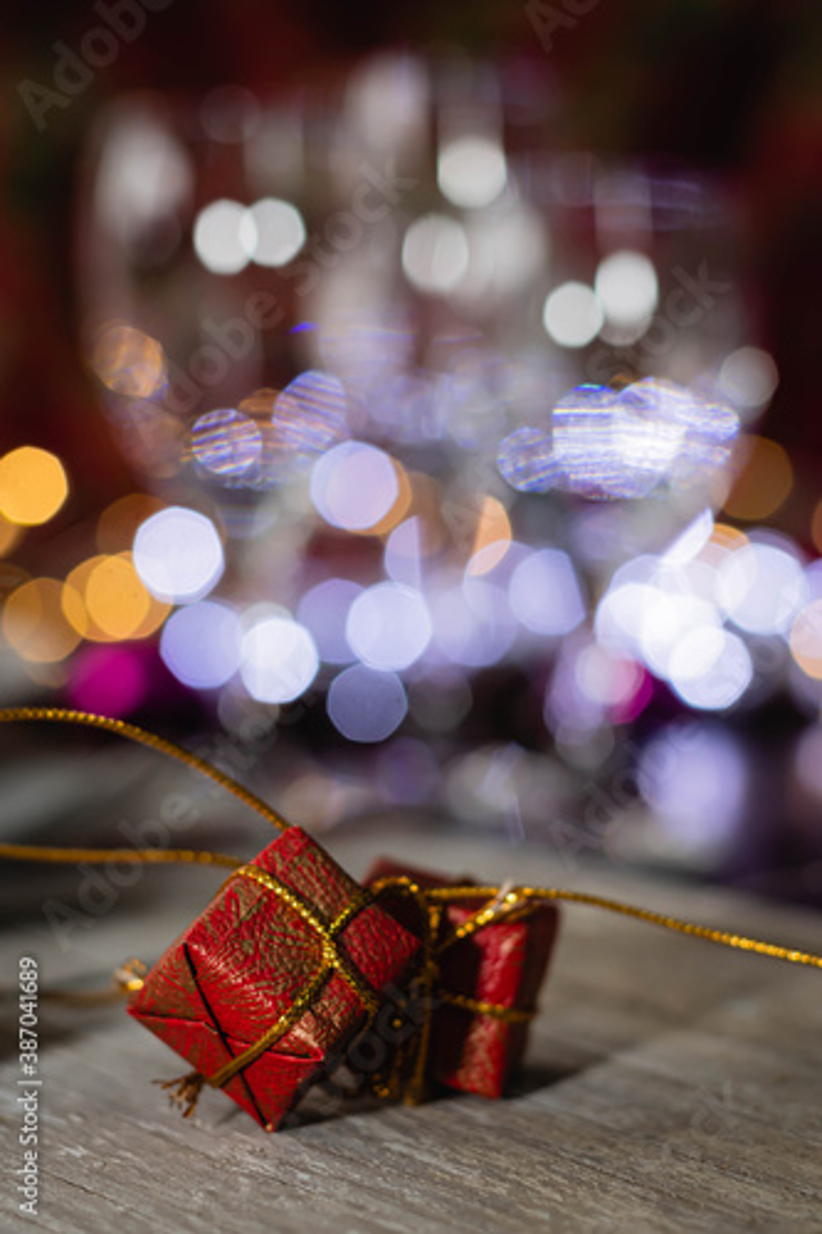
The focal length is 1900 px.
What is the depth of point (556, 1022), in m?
0.225
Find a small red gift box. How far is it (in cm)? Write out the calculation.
Pixel: (275, 976)
Edge pixels: (183, 1082), (354, 882)
Span in pixels = sqrt((354 - 183)^2 + (1082 - 882)^2) = 263 px
Actual span ≈ 2.7 cm
Distance from the camera = focal length * actual span / span in pixels = 1900 * 2.7 / 263 = 19.5 cm
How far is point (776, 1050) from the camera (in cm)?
21.9
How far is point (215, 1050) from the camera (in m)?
0.196
